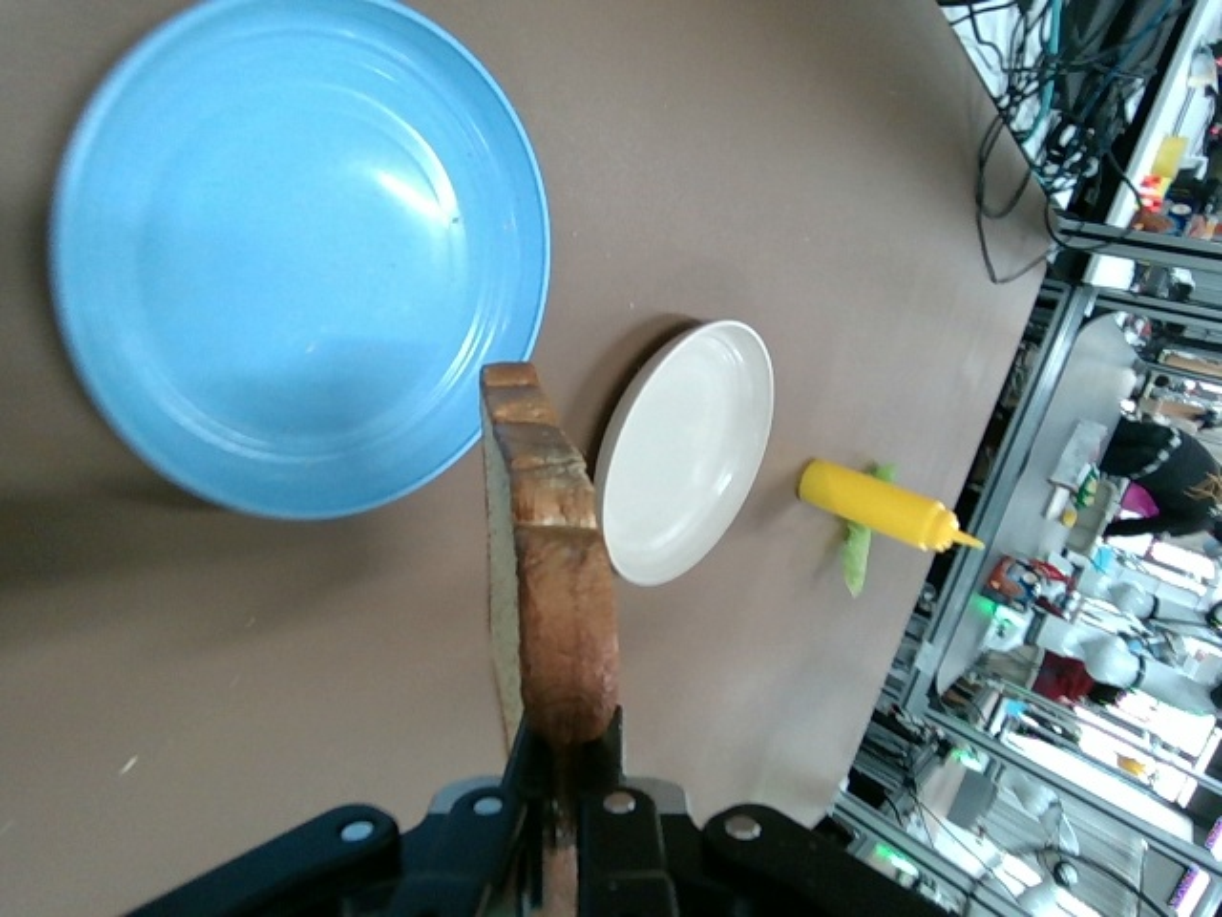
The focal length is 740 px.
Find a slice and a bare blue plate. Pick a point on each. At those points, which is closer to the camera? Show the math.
Slice: at (554, 574), depth ≈ 13.1 cm
Bare blue plate: at (287, 251), depth ≈ 28.7 cm
Compare the depths: 13.1 < 28.7
Closer to the camera: slice
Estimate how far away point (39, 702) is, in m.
0.28
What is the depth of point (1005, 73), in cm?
84.6
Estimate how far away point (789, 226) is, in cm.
59.1
